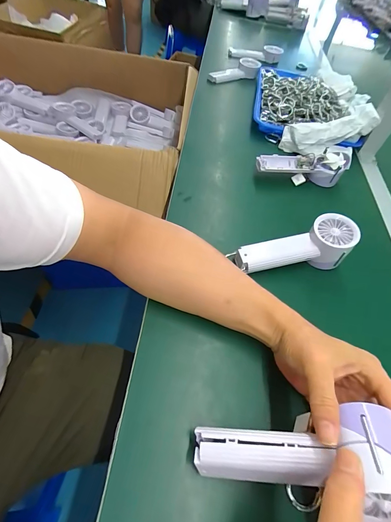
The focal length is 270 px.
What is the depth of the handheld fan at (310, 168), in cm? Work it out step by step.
Endpoints: (256, 172), (351, 161)
Physical size ≈ 18.7 cm
Size in the image = √((351 − 256)² + (172 − 161)²) = 96 px
Depth = focal length × physical size / size in the image = 270 × 18.7 / 96 = 52.6 cm
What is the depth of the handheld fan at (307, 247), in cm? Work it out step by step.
Endpoints: (245, 273), (359, 227)
Physical size ≈ 18.3 cm
Size in the image = √((359 − 245)² + (273 − 227)²) = 123 px
Depth = focal length × physical size / size in the image = 270 × 18.3 / 123 = 40.2 cm
